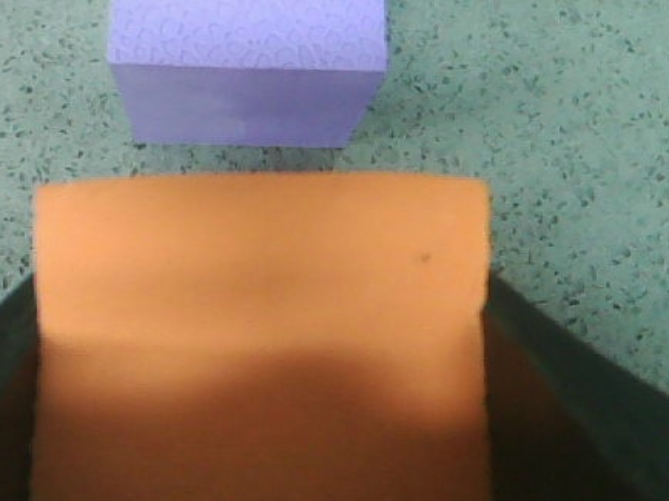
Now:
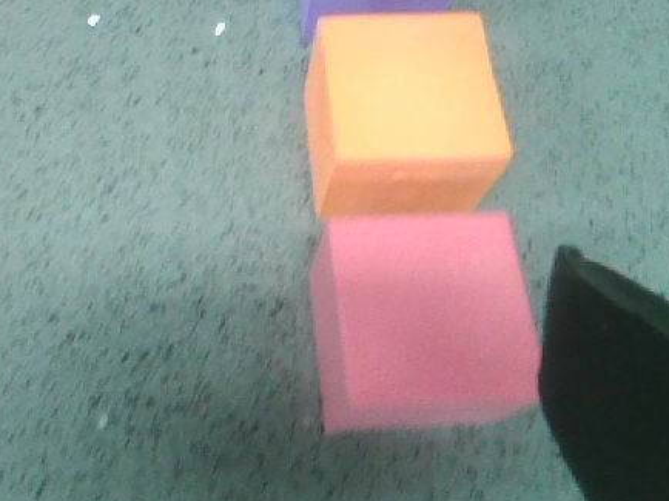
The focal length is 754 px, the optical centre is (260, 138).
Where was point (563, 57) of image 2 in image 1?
[550, 181]
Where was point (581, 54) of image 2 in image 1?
[581, 176]
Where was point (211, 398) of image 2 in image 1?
out of view
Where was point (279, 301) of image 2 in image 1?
out of view
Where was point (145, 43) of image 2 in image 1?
out of view
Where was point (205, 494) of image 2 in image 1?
out of view
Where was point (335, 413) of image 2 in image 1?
out of view
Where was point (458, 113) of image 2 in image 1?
hidden
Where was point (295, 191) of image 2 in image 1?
hidden
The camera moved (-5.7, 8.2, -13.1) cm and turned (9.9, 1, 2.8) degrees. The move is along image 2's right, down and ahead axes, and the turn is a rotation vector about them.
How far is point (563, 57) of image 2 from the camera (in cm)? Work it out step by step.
In image 1: (550, 181)
Lens distortion: small
With the camera's turn undone = (550, 181) rotated by (-9.9, -1, -2.8) degrees = (547, 299)
Parallax in y = 299 - 57 = 242 px
Pixels from centre = 299 - 138 = 161 px
Depth = (focal length · move down - pixels from centre · move ahead) / parallax = (754 · 8.2 - 161 · (-13.1)) / 242 = (6182.8 - (-2109.1)) / 242 = 8291.9 / 242 = 34.3 cm
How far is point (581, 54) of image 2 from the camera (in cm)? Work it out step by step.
In image 1: (581, 176)
Lens distortion: small
With the camera's turn undone = (581, 176) rotated by (-9.9, -1, -2.8) degrees = (577, 292)
Parallax in y = 292 - 54 = 238 px
Pixels from centre = 292 - 138 = 154 px
Depth = (focal length · move down - pixels from centre · move ahead) / parallax = (754 · 8.2 - 154 · (-13.1)) / 238 = (6182.8 - (-2017.4)) / 238 = 8200.2 / 238 = 34.5 cm
